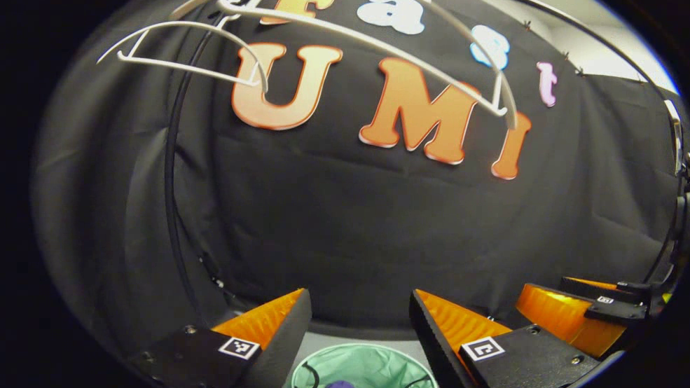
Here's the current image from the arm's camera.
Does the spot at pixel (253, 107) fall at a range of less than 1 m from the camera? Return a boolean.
true
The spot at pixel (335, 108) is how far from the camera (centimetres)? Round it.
~61 cm
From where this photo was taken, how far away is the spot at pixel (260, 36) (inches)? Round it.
~20 in
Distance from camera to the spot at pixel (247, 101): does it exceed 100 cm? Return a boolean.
false
